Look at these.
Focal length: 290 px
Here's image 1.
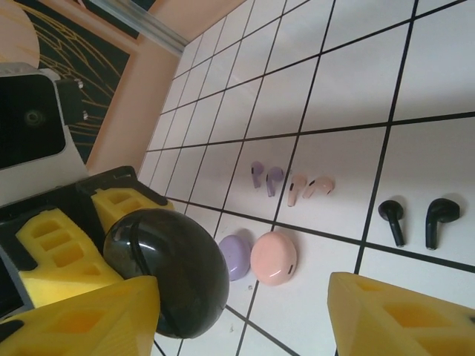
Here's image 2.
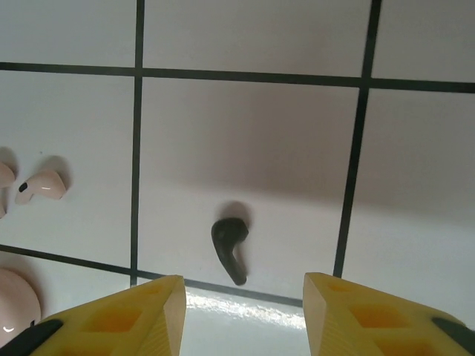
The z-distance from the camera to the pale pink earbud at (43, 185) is 14.3 centimeters.
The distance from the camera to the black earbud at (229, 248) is 12.9 centimeters.
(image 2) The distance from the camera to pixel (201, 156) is 13.5 centimeters.
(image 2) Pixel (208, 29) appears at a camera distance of 12.6 centimeters.
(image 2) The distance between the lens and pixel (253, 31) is 12.3 centimeters.
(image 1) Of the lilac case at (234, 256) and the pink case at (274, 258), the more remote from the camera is the lilac case.
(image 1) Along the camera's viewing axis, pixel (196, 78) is 62.5 centimeters out.
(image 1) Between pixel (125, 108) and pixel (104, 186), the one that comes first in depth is pixel (104, 186).
